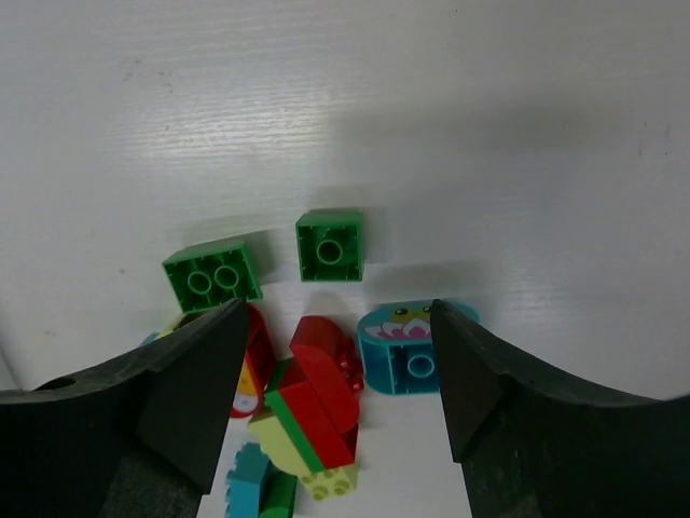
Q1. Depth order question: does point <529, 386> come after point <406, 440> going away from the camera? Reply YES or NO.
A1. NO

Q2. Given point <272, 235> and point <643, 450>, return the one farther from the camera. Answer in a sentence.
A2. It would be point <272, 235>.

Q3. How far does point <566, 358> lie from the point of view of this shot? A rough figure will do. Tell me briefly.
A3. Maybe 24cm.

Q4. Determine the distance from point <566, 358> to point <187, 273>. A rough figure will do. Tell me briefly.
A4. Around 22cm, point to point.

